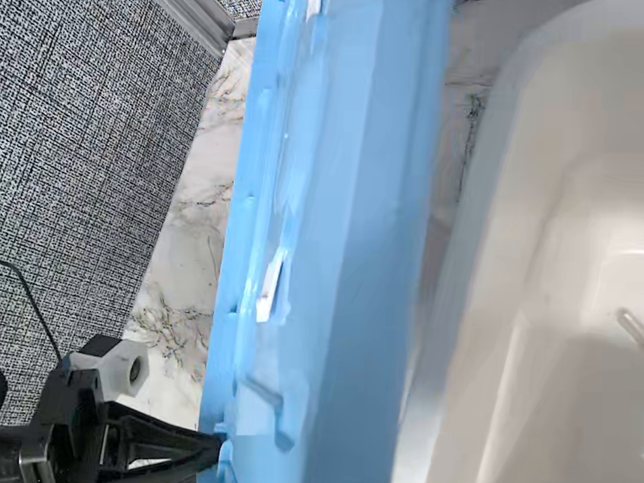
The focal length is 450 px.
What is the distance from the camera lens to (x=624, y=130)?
0.696 ft

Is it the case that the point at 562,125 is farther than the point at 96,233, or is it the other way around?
the point at 96,233

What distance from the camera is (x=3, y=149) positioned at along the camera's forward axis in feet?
1.468

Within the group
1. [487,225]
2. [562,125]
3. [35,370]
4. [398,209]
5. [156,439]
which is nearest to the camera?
[398,209]

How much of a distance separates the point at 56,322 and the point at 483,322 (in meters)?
0.524

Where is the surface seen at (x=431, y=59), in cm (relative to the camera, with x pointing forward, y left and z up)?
(8.5, -1.8, 3.0)

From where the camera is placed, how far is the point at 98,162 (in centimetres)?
53.5

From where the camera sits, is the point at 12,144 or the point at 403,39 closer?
the point at 403,39

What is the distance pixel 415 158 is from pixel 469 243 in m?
0.096

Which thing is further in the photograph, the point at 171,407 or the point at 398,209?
the point at 171,407

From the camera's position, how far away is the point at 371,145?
0.080 meters

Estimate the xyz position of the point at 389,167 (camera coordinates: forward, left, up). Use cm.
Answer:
(8.0, -1.1, 1.2)

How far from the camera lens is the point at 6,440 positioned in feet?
0.737

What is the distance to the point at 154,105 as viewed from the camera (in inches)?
23.15

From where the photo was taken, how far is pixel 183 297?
1.583 feet

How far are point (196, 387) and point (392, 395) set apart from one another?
1.302 ft

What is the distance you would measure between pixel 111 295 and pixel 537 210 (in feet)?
1.745

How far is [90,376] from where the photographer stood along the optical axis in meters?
0.257

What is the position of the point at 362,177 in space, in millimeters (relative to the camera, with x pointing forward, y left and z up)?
(79, -6, 10)

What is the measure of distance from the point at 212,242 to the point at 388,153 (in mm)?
426

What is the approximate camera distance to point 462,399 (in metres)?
0.168

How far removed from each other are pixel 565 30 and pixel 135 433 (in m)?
0.290

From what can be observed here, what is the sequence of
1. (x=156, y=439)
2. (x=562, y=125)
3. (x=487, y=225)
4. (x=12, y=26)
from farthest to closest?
(x=12, y=26)
(x=156, y=439)
(x=562, y=125)
(x=487, y=225)
